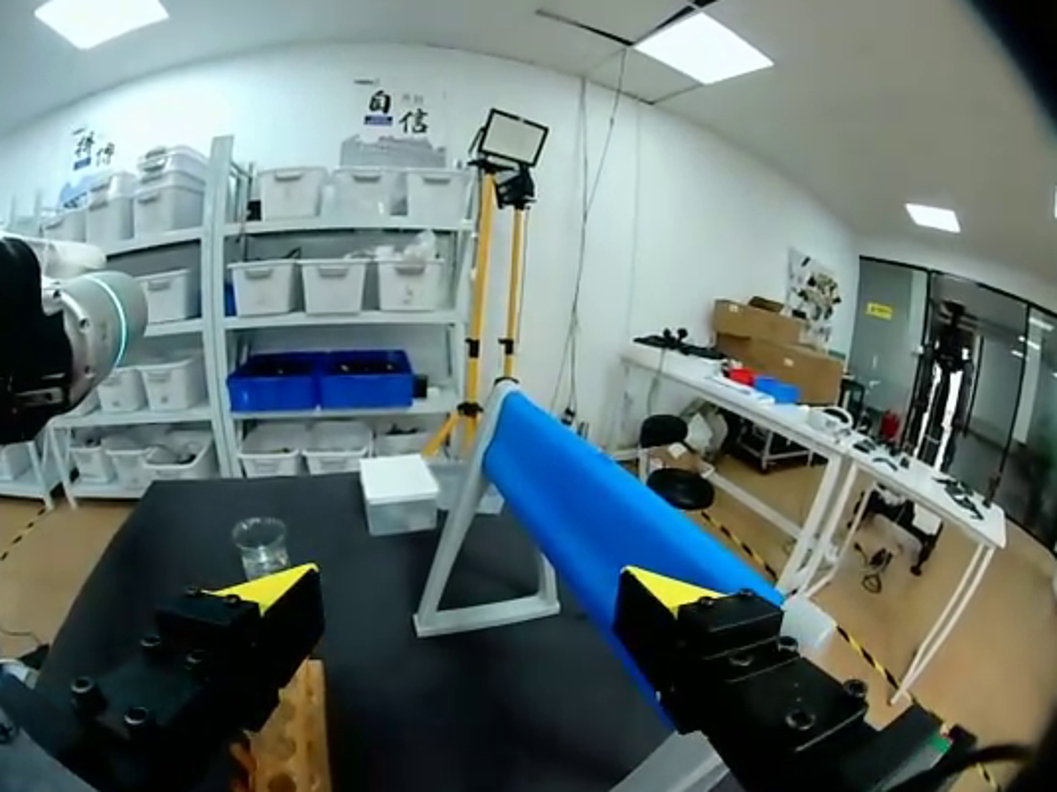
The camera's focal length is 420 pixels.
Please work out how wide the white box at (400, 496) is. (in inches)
4.2 inches
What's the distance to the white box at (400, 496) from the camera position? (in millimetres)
568 millimetres
